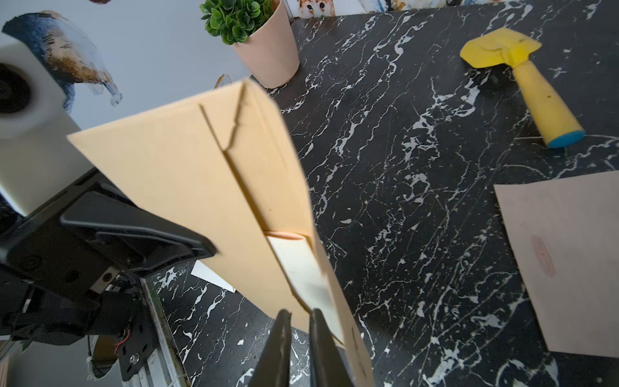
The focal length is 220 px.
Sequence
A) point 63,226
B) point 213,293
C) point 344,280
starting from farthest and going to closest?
point 213,293 → point 344,280 → point 63,226

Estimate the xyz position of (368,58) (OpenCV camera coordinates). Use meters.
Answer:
(0.134, -0.253, 0.426)

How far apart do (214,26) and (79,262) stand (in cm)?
44.3

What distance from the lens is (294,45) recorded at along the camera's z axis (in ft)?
1.63

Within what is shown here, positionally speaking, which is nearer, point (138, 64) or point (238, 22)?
point (238, 22)

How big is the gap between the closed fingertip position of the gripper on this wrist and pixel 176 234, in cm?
7.1

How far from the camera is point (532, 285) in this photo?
0.624 feet

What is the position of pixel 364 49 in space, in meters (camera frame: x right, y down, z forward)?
(0.132, -0.280, 0.442)

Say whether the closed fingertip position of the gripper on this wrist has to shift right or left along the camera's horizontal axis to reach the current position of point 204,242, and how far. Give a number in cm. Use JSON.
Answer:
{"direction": "left", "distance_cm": 4.8}

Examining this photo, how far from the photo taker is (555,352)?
169 millimetres

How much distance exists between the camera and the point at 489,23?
0.34 m

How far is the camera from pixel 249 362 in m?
0.27

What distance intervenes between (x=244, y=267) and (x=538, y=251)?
0.26m

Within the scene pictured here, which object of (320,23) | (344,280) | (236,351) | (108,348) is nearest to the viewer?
(344,280)

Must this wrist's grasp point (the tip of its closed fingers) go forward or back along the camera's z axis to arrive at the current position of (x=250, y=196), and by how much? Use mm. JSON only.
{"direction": "back", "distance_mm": 17}

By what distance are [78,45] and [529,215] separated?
2.534ft

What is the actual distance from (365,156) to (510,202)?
170 mm

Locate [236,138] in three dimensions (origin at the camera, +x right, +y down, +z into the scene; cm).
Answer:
(-1.9, -1.6, 6.4)

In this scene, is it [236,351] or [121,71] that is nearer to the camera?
[236,351]

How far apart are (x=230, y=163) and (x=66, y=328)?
398 millimetres

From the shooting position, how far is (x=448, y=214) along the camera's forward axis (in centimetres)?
24.5

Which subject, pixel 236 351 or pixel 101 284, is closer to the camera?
pixel 101 284

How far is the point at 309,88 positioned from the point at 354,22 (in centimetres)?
19.6

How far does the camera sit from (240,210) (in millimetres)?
83

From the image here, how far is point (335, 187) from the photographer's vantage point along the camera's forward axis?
0.33 metres

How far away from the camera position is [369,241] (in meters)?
0.27

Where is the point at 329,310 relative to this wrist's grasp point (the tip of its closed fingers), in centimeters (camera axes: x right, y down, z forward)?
(1.5, 0.6, 2.0)
